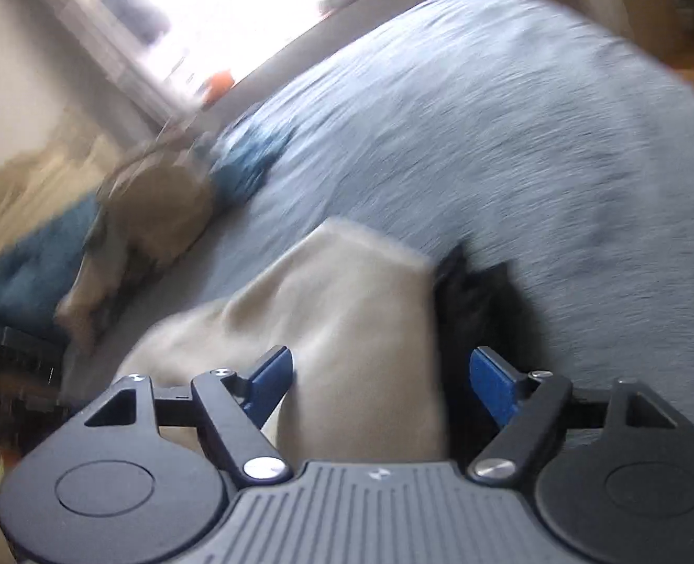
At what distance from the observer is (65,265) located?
110.3 cm

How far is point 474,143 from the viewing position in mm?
305

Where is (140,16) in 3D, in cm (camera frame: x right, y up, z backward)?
(-141.5, 169.9, -184.6)

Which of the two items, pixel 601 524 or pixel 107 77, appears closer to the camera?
pixel 601 524

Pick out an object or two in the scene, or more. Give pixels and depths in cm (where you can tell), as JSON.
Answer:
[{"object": "black garment", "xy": [472, 295], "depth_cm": 16.3}, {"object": "teal quilt", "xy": [17, 274]}, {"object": "blue garment", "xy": [252, 164], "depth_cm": 65.0}]

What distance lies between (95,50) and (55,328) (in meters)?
1.814

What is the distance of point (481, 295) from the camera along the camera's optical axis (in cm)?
16.7

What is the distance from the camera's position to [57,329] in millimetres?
1035

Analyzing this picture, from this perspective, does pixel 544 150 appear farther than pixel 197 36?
No

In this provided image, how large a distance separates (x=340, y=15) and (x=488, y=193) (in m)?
2.124

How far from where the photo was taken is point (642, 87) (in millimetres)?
217

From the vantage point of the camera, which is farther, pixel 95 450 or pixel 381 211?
pixel 381 211

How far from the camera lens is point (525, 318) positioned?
18.5cm

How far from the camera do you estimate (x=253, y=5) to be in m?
1.989

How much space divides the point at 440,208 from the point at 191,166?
1.755 ft

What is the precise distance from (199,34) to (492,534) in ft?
9.152

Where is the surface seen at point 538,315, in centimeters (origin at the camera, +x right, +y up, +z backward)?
(9.7, -1.8, -18.1)

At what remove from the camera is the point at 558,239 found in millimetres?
197
